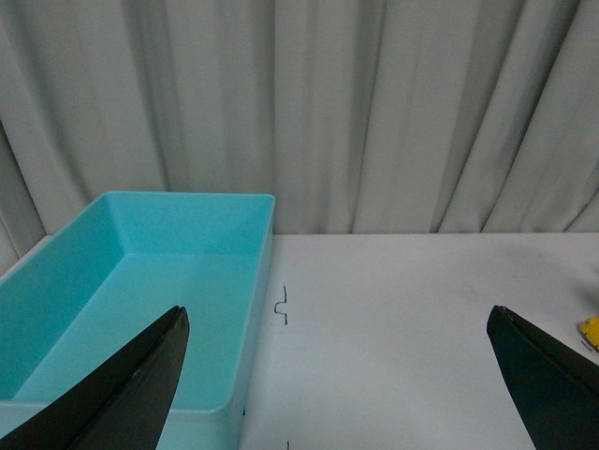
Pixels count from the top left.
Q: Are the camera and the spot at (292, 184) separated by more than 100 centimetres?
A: no
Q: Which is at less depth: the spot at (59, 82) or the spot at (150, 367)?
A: the spot at (150, 367)
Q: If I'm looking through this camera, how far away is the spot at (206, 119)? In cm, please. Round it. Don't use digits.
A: forty-nine centimetres
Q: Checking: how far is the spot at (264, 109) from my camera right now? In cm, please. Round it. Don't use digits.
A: forty-nine centimetres
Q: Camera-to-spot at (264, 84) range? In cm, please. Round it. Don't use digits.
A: forty-seven centimetres
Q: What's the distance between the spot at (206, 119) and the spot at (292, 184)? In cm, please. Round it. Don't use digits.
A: fifteen centimetres
